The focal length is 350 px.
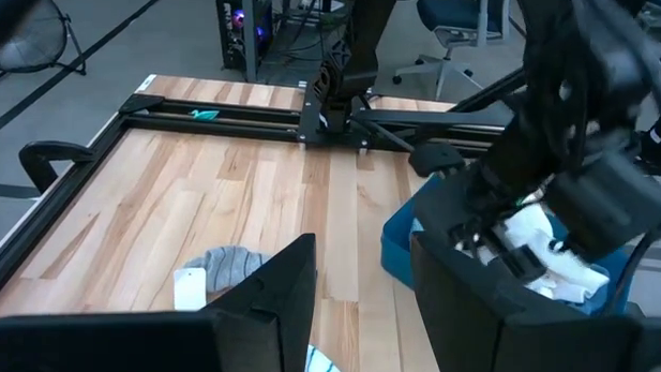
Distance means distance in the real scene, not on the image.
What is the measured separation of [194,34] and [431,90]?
6.379 ft

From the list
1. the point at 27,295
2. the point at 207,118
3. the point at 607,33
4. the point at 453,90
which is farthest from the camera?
the point at 453,90

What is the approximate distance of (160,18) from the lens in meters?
3.030

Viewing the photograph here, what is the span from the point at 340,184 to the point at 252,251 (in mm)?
179

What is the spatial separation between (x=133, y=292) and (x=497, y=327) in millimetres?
439

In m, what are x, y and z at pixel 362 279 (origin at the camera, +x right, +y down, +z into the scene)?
(0.041, 0.118, 0.438)

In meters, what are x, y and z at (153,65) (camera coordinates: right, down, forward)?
(-1.235, -0.839, 2.435)

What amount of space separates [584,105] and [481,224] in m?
0.130

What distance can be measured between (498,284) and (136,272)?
449 millimetres

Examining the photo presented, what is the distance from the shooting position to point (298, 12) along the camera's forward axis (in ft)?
9.482

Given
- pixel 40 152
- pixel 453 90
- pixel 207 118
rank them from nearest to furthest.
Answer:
1. pixel 40 152
2. pixel 207 118
3. pixel 453 90

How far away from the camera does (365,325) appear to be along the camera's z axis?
39.6 cm

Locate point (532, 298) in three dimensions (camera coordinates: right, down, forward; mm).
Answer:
(38, 21, 64)

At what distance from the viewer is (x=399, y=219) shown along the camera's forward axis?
17.25 inches

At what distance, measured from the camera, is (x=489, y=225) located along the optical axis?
324 millimetres

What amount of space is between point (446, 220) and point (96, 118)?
2.211m

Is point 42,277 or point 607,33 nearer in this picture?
point 607,33

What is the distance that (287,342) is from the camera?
0.217ft

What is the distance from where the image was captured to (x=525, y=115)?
0.911 ft

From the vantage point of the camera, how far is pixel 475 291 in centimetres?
6.8

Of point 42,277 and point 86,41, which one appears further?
point 86,41

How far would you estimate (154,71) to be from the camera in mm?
2386
